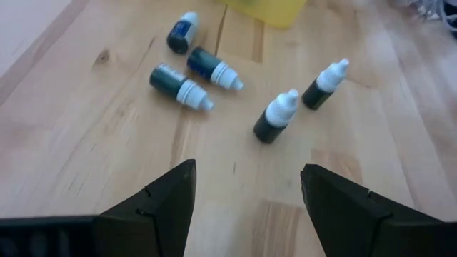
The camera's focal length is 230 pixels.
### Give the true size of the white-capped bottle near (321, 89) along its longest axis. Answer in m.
0.048m

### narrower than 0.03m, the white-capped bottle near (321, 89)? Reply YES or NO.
YES

